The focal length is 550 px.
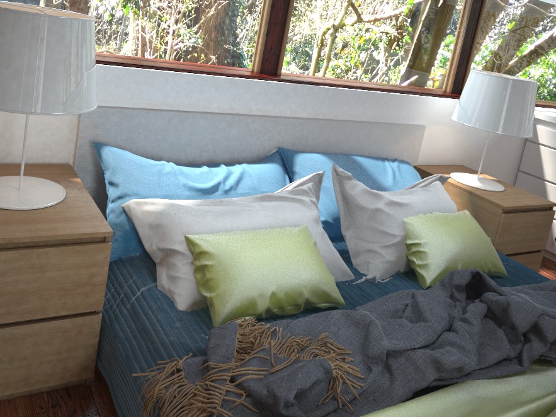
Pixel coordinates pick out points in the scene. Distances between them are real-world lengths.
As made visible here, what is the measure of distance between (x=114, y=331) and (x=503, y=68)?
9.58 ft

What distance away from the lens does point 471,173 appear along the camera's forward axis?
3184 mm

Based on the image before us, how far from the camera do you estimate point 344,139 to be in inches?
109

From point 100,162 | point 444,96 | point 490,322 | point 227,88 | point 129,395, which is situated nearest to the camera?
point 129,395

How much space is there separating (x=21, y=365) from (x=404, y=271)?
4.54 ft

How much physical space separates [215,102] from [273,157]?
1.20 feet

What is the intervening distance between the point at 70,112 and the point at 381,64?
6.18 feet

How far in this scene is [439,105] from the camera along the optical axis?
309 cm

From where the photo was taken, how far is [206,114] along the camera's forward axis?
230 cm

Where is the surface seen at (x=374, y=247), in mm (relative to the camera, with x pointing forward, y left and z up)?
(2219, -377, -147)

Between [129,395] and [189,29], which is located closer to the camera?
[129,395]

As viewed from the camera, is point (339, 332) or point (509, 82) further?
point (509, 82)

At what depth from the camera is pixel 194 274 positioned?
176 centimetres

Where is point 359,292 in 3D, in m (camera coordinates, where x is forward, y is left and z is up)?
(2.05, -0.29, -0.29)

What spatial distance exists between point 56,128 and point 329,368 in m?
1.32

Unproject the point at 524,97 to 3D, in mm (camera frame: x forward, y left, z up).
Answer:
(2683, -1213, 544)

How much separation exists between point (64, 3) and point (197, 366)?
4.64 feet

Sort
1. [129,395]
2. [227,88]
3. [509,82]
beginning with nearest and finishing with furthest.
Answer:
1. [129,395]
2. [227,88]
3. [509,82]

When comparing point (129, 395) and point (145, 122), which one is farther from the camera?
point (145, 122)

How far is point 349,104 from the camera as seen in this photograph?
274 cm

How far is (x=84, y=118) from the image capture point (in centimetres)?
204

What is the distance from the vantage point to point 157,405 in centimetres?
142

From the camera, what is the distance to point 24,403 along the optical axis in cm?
170
